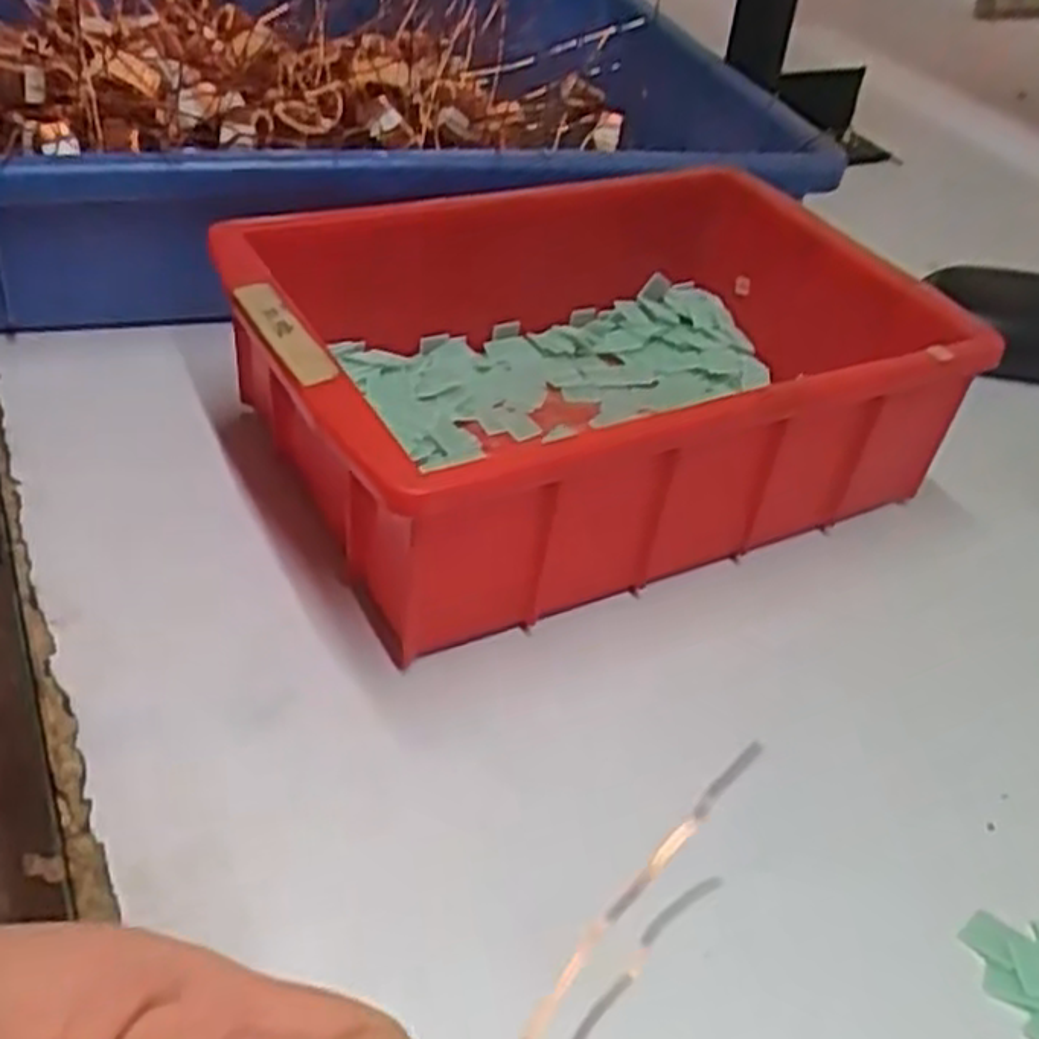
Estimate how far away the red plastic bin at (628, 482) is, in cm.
32.2
